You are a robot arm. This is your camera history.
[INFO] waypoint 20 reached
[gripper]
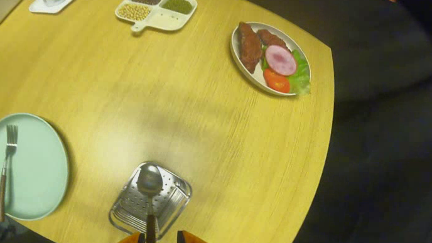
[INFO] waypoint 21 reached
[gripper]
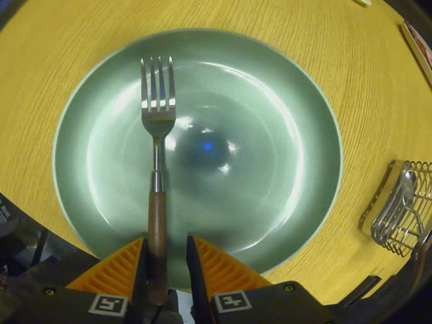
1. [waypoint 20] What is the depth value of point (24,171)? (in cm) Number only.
22.9
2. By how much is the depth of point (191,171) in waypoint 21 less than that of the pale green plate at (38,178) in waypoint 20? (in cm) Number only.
8.6
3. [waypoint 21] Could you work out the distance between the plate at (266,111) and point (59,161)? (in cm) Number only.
15.5
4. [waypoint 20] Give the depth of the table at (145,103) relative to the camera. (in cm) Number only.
33.7
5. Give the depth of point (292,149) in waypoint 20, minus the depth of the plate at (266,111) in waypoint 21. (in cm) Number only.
24.6
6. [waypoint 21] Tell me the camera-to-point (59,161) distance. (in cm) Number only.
11.4
